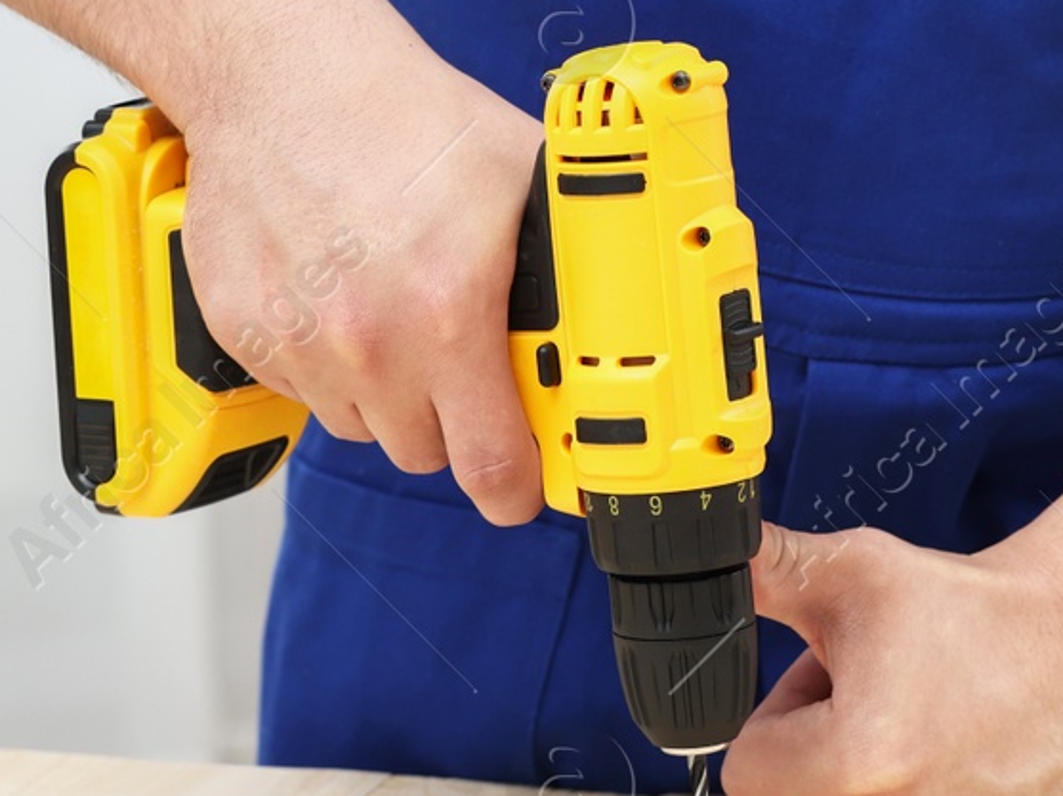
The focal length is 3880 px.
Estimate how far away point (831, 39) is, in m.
1.125
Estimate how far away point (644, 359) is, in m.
0.979
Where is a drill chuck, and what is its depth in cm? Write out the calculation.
Position in the image: (682, 609)
Edges: (670, 501), (703, 777)
Size in pixels = √((703 - 670)² + (777 - 501)²) = 278 px
Actual size ≈ 7.3 cm
Depth = focal length · actual size / size in pixels = 3880 · 7.3 / 278 = 101.9 cm
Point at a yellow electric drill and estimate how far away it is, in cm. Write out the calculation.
Position in the image: (571, 354)
Edges: (52, 249), (768, 439)
Size in pixels = √((768 - 52)² + (439 - 249)²) = 741 px
Actual size ≈ 18.9 cm
Depth = focal length · actual size / size in pixels = 3880 · 18.9 / 741 = 99.0 cm
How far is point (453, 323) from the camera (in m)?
0.992
